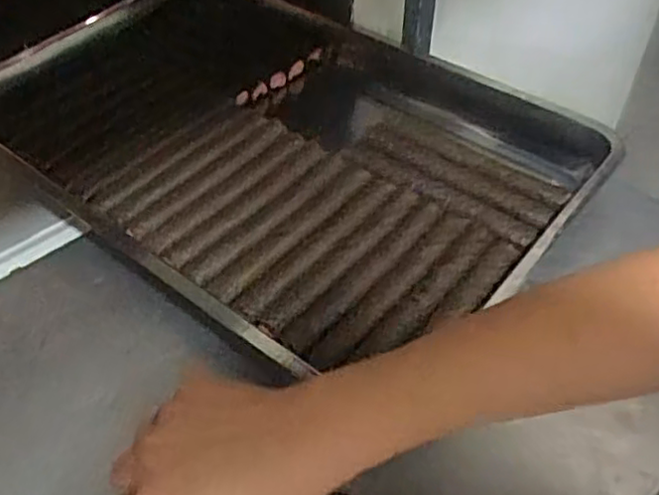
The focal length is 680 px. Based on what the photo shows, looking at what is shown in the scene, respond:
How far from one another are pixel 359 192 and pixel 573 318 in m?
0.319

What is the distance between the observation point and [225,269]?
571 millimetres

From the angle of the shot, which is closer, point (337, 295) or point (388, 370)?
point (388, 370)

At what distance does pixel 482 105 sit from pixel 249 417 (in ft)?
1.591

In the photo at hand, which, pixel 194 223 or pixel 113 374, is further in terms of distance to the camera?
pixel 194 223

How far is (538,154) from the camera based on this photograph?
26.43 inches

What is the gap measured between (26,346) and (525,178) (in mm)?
469

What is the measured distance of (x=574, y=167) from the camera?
0.655 meters

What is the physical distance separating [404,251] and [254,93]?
0.972 ft

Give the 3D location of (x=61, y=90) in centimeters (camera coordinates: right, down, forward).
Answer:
(-28.9, -16.8, 71.4)

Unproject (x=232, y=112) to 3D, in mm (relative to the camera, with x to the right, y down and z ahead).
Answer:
(-103, -143, 715)

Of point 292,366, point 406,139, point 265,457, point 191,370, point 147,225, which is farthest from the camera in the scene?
point 406,139

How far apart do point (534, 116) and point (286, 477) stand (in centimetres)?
48.8

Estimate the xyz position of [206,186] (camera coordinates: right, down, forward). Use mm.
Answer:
(-117, -58, 640)

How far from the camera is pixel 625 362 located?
1.099 ft

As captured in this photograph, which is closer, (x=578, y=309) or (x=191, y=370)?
(x=578, y=309)

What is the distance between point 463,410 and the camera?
32.9cm

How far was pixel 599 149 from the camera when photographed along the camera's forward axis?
63.8 centimetres

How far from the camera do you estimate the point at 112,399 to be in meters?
0.527

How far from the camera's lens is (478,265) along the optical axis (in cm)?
56.9

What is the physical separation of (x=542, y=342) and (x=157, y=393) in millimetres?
313

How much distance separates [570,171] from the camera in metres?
0.658

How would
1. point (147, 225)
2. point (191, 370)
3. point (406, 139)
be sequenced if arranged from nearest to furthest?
point (191, 370) → point (147, 225) → point (406, 139)
